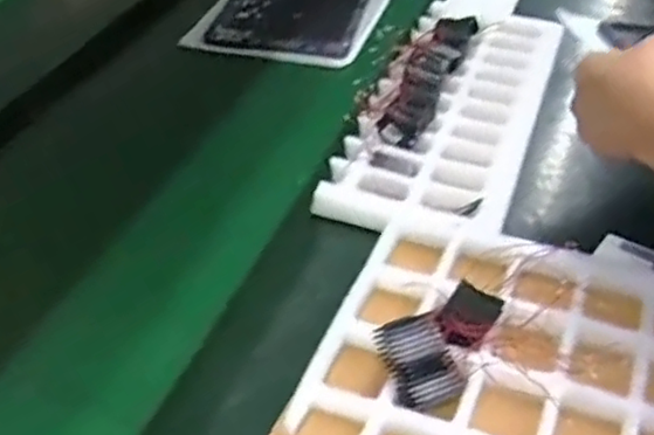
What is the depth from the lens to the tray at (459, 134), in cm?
70.6
